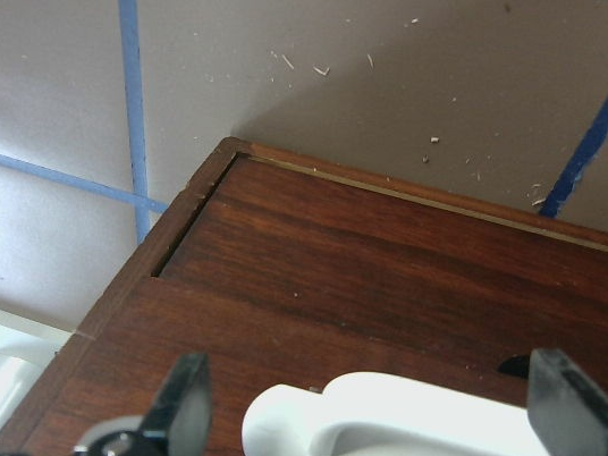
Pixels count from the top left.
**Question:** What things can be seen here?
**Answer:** A dark reddish-brown wooden panel with a raised edge, a grey surface with blue lines and small bits of debris, a smooth white object, and blurry gripper fingers.

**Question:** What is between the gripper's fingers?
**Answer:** A smooth, rounded white object

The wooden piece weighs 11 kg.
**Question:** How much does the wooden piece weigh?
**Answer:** The wooden piece weighs 11 kg.

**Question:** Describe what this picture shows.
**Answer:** A close view from a gripper looks down on a dark wooden panel with a raised edge, set against a grey surface marked with blue lines and scattered with small scraps.

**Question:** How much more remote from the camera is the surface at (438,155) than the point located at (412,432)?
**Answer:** ~0.119 m.

